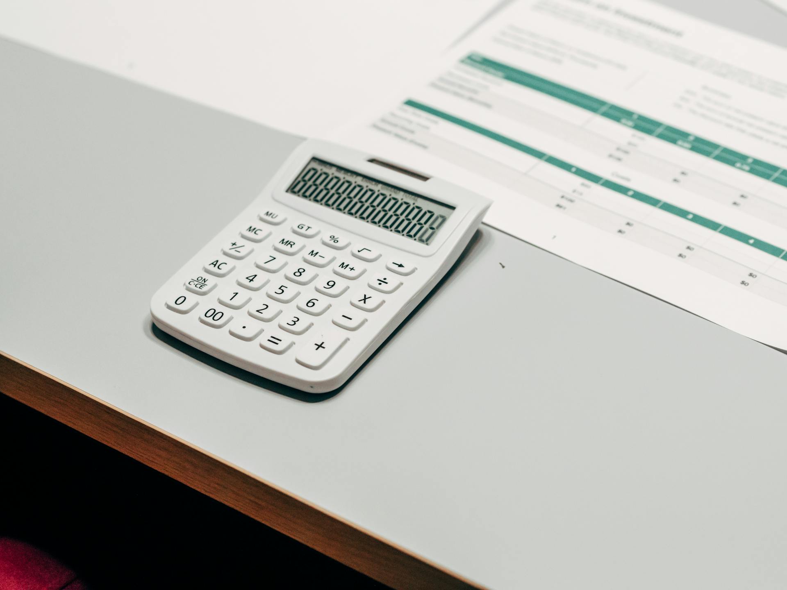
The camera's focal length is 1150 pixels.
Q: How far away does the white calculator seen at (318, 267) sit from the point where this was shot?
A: 0.513 m.
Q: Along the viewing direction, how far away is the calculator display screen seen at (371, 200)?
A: 0.542 m.
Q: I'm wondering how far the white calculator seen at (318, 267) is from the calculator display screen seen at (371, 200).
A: 0.049 m.
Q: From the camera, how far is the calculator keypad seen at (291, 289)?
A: 0.500 m.
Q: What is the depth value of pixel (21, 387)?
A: 0.493 m.
